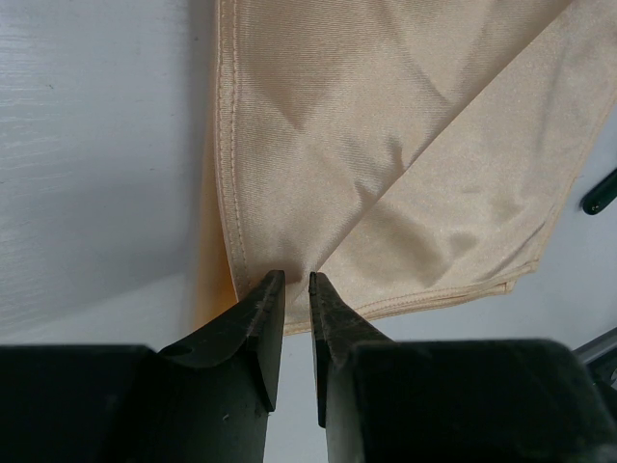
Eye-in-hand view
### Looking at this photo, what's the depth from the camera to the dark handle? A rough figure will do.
274 mm

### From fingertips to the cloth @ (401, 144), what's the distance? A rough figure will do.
77 mm

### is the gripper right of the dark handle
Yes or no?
No

